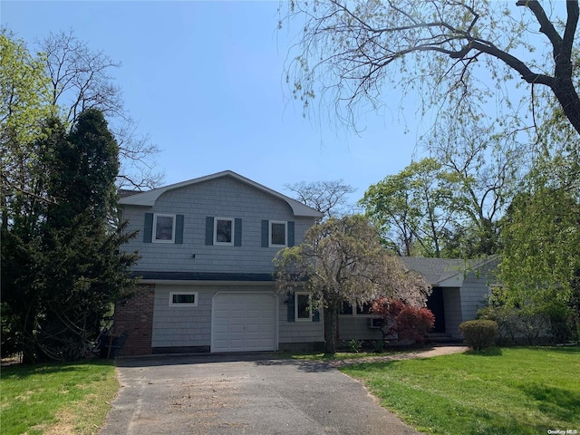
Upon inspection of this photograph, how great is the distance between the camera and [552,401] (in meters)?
8.73

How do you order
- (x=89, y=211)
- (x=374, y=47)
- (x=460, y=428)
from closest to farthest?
(x=460, y=428), (x=374, y=47), (x=89, y=211)

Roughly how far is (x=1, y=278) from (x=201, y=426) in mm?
8713

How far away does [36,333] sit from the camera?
13.4m

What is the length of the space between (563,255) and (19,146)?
1351 centimetres

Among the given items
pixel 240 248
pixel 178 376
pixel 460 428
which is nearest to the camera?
pixel 460 428

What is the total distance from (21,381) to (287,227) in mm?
11011

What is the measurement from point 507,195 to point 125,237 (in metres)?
11.0

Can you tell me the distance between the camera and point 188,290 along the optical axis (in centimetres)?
1681

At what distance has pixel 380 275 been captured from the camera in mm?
15047

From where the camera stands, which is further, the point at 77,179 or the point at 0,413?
the point at 77,179

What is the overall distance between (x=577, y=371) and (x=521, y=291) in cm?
354

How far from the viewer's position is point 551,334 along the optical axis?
19.7 metres

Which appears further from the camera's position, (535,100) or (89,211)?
(89,211)

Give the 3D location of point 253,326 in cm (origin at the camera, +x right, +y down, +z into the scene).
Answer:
(-142, 422, 1739)

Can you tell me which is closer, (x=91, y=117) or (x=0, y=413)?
(x=0, y=413)

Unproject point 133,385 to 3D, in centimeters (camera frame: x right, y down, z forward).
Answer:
(-344, 370, 990)

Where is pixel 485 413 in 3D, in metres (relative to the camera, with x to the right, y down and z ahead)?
(3.25, 3.27, 7.50)

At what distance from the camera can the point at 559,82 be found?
7789mm

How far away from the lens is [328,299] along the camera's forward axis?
1556 cm

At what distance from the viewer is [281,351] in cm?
1727

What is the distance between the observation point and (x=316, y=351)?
57.2ft

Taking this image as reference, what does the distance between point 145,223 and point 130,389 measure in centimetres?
853
